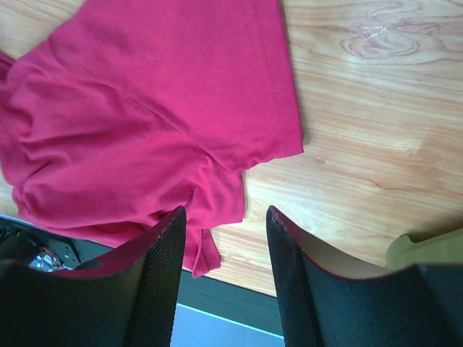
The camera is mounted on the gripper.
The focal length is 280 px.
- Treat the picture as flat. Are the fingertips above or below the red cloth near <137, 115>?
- Below
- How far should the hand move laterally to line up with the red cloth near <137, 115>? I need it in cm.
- Left: 8.1 cm
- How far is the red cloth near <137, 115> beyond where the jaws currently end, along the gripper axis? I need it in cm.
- ~12.3 cm
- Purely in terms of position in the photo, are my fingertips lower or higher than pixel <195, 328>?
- Higher
